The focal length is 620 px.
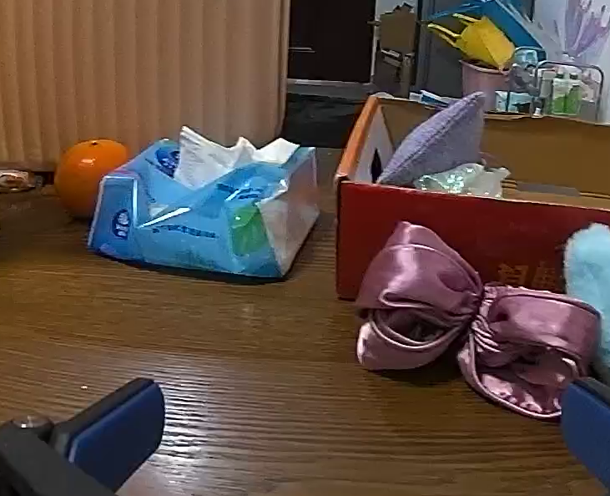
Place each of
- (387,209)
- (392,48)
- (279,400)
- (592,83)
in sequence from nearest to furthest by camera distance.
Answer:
1. (279,400)
2. (387,209)
3. (592,83)
4. (392,48)

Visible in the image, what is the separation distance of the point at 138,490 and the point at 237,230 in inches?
7.01

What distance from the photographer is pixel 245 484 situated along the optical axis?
0.23 m

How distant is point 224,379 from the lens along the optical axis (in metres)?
0.29

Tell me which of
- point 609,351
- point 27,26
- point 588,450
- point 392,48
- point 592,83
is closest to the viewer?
point 588,450

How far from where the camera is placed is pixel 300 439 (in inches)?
9.92

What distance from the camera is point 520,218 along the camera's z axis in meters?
0.31

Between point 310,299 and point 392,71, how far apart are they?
4.16 metres

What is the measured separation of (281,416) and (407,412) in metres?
0.06

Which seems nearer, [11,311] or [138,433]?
[138,433]

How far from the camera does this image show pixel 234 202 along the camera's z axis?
0.37 metres

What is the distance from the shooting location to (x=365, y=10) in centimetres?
454.7

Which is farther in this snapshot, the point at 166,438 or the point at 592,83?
the point at 592,83

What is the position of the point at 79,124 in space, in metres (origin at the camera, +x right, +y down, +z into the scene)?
(-0.188, -0.101, 0.487)

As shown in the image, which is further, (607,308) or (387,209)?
(387,209)

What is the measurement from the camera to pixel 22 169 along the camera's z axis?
509 millimetres

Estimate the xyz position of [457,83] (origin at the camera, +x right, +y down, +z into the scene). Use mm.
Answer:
(745, -809, 2943)

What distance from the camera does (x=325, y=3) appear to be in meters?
4.56

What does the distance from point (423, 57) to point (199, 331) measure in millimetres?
2935

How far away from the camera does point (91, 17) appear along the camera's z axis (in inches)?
17.67

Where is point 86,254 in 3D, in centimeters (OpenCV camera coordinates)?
(-14.6, 0.5, 40.0)

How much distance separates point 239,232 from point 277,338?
0.244 feet

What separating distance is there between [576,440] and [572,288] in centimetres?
15.0
